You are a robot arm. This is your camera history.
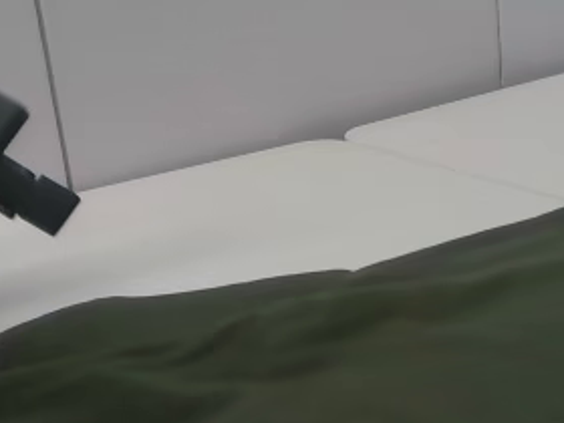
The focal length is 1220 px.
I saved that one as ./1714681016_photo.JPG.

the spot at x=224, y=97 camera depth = 35.4 inches.
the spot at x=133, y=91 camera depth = 34.0 inches.
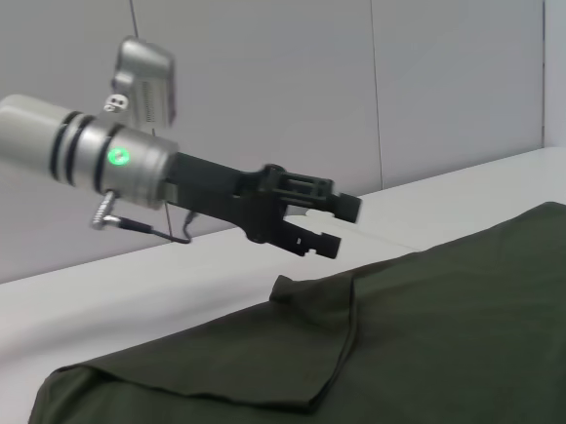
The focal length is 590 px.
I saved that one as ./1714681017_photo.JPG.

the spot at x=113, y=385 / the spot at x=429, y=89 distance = 30.3 inches.
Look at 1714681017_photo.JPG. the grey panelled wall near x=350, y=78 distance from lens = 37.0 inches.
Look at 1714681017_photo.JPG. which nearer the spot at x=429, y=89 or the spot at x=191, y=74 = The spot at x=191, y=74.
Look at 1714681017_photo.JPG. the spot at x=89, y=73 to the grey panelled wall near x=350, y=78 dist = 15.7 inches.
